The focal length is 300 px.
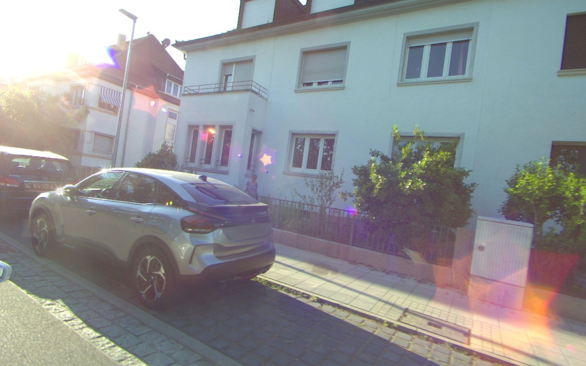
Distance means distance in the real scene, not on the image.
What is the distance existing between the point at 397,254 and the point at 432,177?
1701 millimetres

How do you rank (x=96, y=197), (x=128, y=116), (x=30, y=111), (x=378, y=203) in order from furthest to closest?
(x=128, y=116), (x=30, y=111), (x=378, y=203), (x=96, y=197)

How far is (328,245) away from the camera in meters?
6.94

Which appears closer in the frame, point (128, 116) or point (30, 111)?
point (30, 111)

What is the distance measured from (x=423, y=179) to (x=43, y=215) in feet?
21.8

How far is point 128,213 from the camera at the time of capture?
3642 mm

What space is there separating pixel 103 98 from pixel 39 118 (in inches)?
154

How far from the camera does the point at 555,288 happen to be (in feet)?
16.3

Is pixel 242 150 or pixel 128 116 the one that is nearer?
pixel 242 150

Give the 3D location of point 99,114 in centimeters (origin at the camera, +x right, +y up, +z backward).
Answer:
(-1315, 500, -2033)

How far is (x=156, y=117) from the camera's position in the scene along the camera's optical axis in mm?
23192

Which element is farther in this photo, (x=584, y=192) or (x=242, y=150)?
(x=242, y=150)

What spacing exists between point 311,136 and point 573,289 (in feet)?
26.4

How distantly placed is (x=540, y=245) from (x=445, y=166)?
211 cm

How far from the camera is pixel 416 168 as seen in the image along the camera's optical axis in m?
6.13

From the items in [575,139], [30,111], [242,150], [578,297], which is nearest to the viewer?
[578,297]

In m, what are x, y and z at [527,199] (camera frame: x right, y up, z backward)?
(4.34, -0.14, -5.60)

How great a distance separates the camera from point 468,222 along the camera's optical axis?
715 cm

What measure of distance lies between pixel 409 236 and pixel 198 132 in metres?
9.49

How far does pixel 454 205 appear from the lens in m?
6.04

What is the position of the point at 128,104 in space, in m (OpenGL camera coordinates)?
(-12.02, 6.05, -21.91)

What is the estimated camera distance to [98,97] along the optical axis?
66.1 ft

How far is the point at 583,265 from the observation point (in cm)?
534
